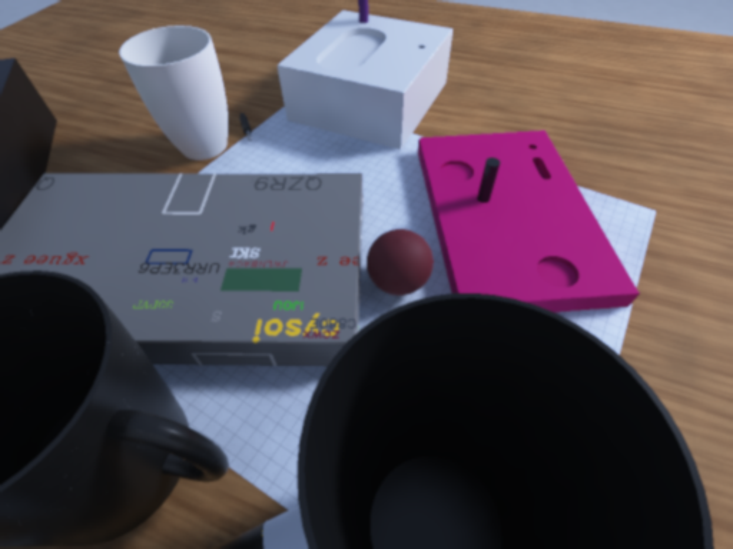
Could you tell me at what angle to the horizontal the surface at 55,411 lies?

84°.

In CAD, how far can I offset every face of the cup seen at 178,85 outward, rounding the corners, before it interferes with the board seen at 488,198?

16.3 cm.

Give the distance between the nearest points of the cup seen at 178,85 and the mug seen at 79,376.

18.9 cm.

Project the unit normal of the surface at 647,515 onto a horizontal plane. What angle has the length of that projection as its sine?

86°.

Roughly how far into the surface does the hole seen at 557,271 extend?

0.5 cm.

